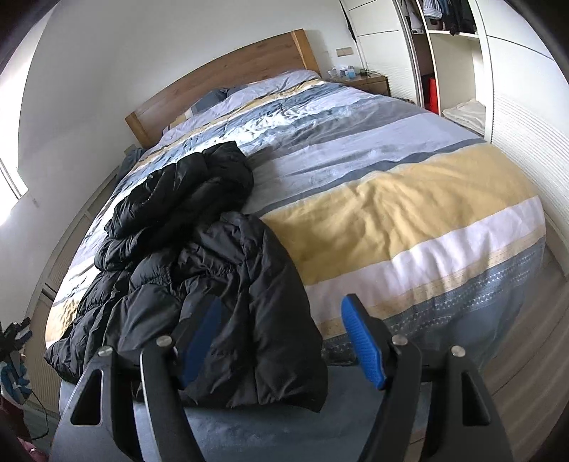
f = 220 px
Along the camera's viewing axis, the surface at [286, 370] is 151 mm out.
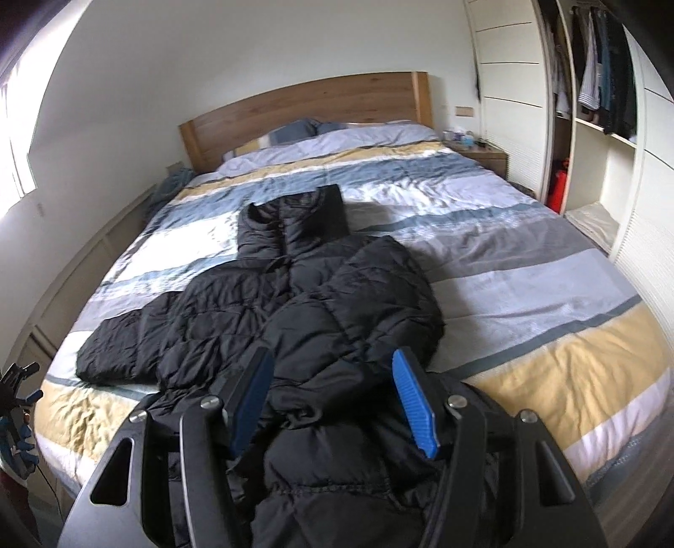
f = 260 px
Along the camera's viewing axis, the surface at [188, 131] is 1474 mm out.
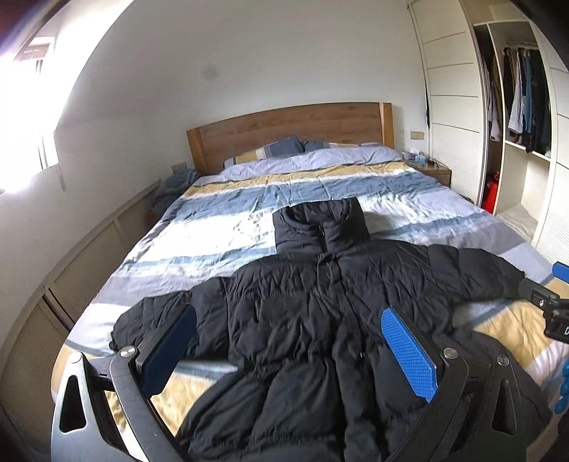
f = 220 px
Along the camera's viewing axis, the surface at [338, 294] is 479 mm out.
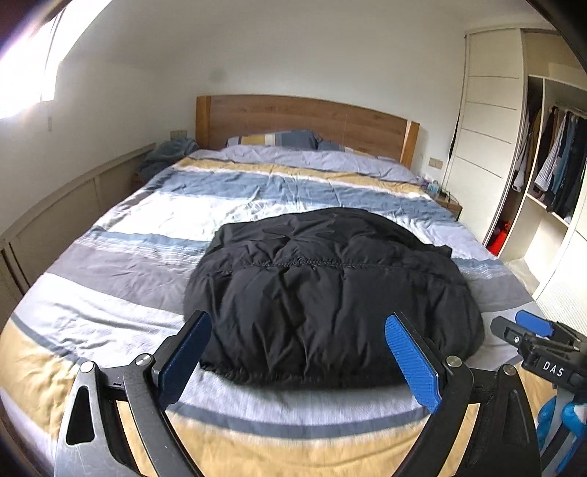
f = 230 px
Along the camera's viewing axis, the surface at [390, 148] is 1686 mm out.
